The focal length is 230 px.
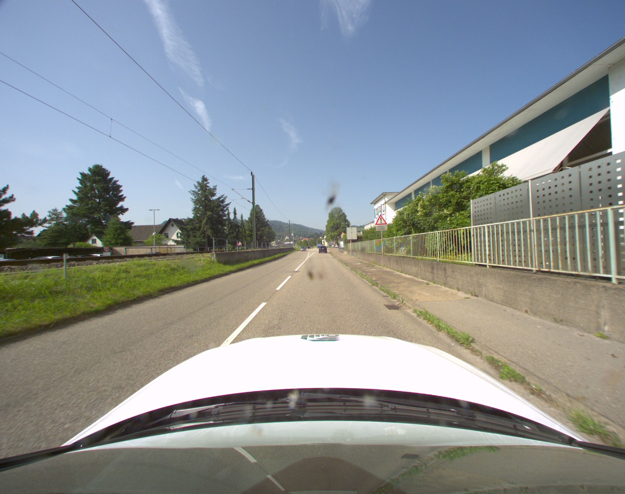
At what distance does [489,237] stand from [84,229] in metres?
81.2

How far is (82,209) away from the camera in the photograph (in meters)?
61.0

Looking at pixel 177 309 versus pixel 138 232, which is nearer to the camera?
pixel 177 309

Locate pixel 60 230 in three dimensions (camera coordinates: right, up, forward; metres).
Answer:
(-58.93, 3.39, 53.84)

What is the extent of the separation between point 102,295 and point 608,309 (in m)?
10.2

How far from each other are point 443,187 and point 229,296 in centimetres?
994

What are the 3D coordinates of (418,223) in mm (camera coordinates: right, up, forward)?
(5310, 1131, 12198)

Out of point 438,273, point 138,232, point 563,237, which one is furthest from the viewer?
point 138,232

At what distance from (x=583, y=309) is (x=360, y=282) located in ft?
22.2

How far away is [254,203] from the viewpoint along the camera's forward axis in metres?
28.1

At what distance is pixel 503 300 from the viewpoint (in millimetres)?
5261

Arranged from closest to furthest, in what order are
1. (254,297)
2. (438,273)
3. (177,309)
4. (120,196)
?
(177,309) → (254,297) → (438,273) → (120,196)

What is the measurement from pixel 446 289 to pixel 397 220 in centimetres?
779

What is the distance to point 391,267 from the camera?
543 inches

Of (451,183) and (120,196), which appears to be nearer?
(451,183)

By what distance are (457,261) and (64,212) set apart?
8750 centimetres

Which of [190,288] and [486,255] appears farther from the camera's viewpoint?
[190,288]

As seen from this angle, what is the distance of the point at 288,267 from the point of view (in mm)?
17741

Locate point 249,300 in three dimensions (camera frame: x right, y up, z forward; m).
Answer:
(-1.92, -1.55, 6.69)

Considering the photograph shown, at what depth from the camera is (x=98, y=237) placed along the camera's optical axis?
55.6 metres

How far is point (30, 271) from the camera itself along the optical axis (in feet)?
20.4

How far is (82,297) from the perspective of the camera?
231 inches

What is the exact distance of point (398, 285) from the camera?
27.8 ft
